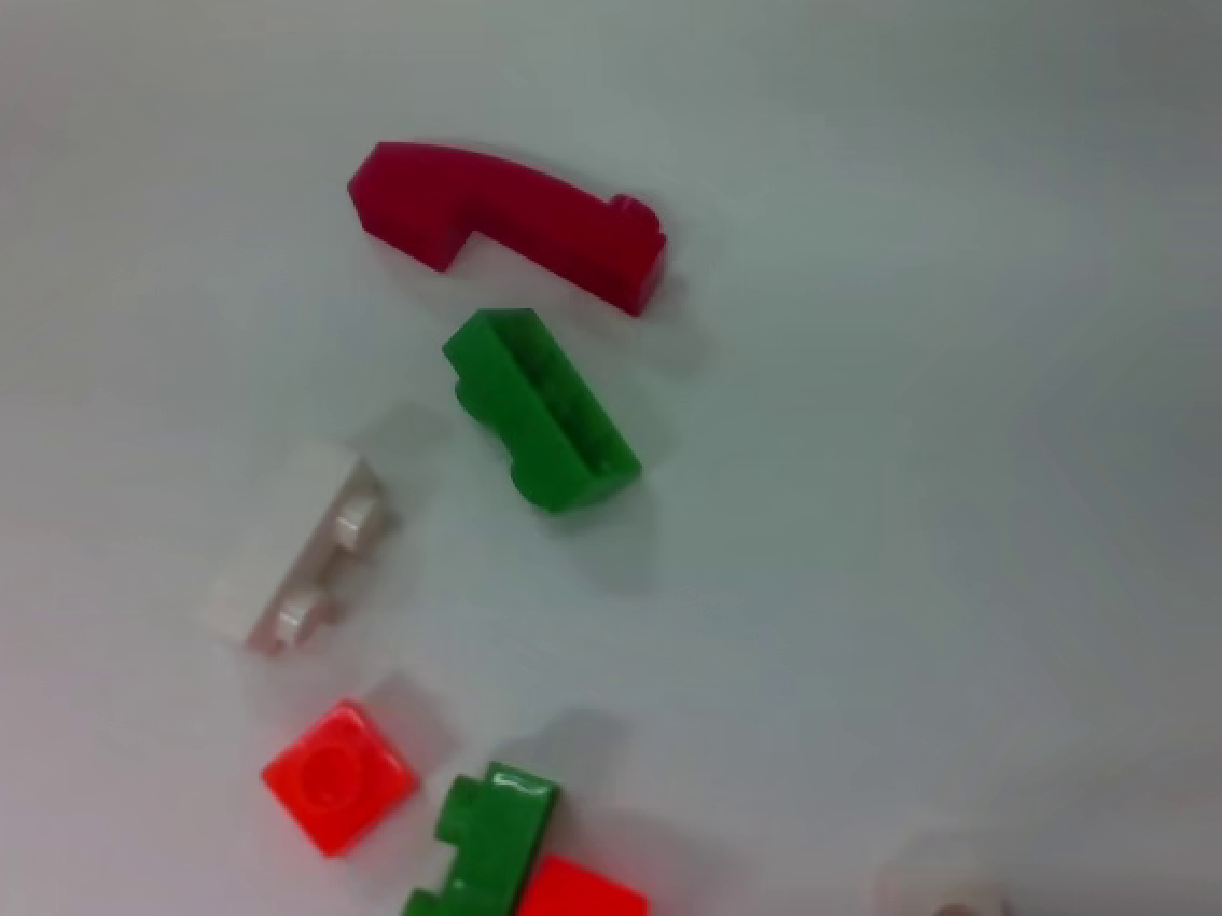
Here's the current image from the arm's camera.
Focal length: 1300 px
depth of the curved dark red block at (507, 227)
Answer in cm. The depth is 20.7cm.
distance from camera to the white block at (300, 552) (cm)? The depth is 18.6cm.
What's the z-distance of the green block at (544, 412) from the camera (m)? Roughly 0.192m.
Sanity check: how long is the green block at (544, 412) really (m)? Approximately 0.034m.
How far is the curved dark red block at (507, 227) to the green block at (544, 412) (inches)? Estimated: 1.3in.
